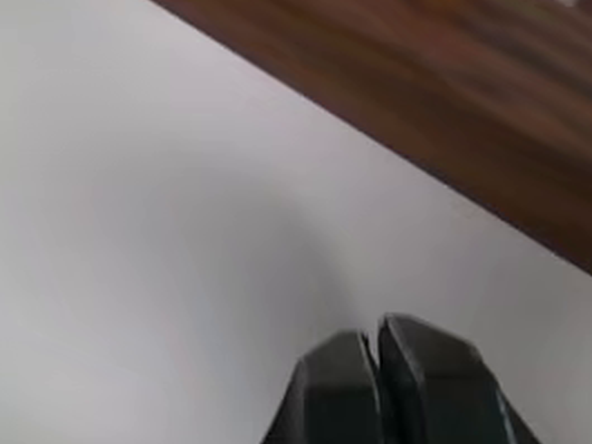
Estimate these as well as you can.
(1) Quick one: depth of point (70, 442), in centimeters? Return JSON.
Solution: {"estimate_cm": 11.2}
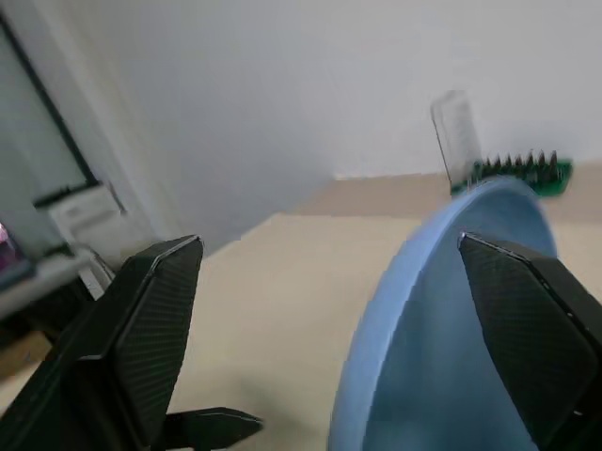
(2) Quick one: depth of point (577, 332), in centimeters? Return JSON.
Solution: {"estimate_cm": 6.0}
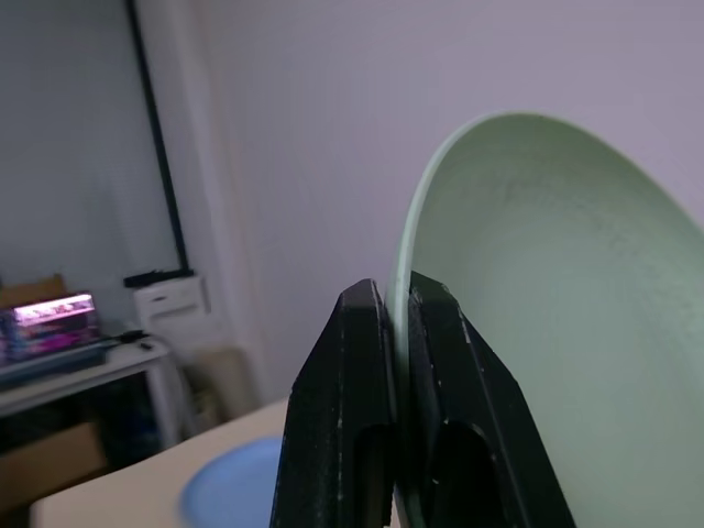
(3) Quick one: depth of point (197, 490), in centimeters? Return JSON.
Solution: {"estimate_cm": 54.1}
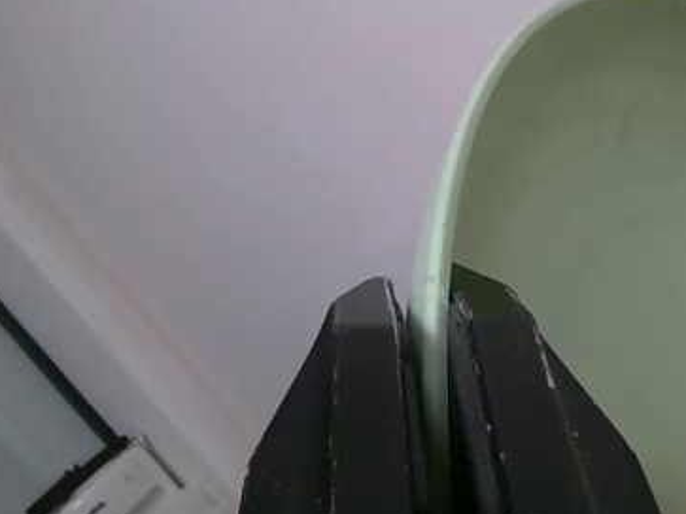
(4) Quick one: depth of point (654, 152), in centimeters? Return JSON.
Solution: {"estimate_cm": 15.5}
